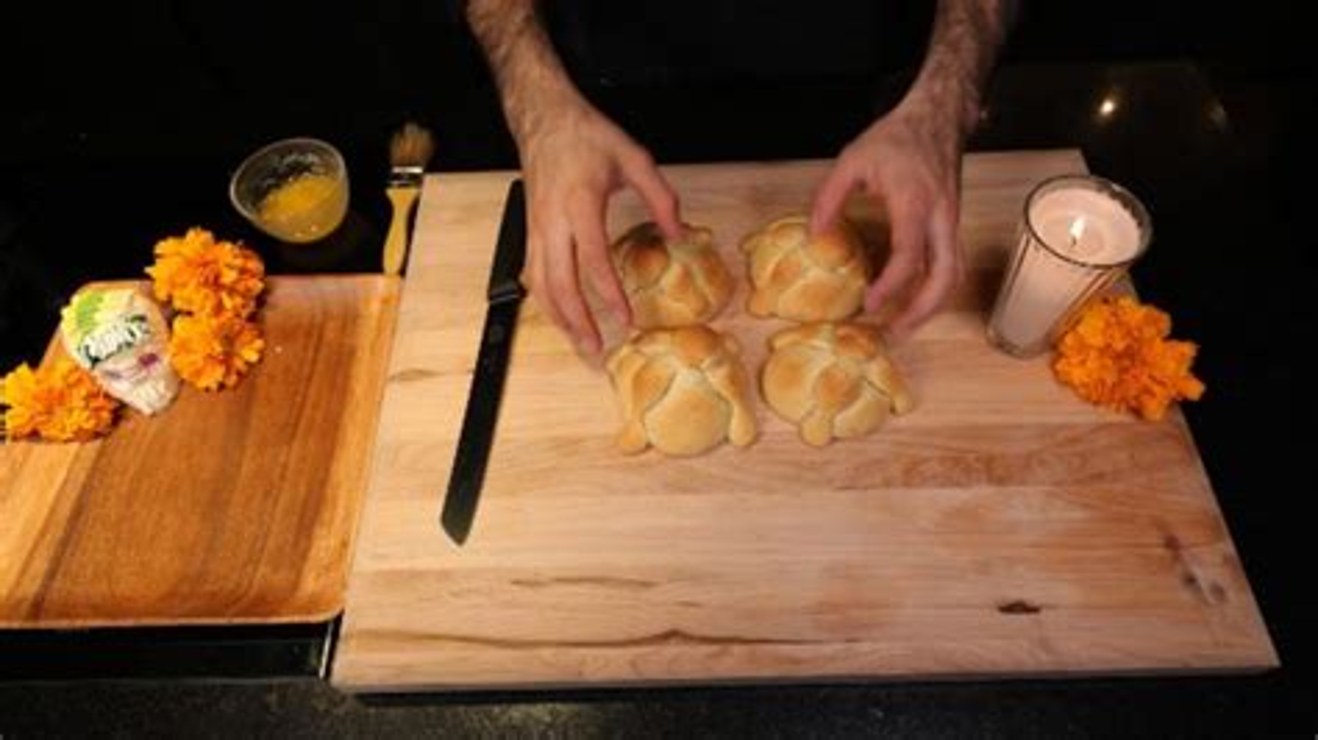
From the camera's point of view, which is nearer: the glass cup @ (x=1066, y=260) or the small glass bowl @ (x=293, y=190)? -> glass cup
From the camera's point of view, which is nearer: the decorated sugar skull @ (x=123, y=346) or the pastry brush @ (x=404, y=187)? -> decorated sugar skull
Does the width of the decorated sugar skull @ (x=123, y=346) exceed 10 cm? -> No
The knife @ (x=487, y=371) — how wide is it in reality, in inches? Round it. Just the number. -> 1
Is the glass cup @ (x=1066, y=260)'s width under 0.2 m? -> Yes
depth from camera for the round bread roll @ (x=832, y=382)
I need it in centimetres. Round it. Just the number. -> 82
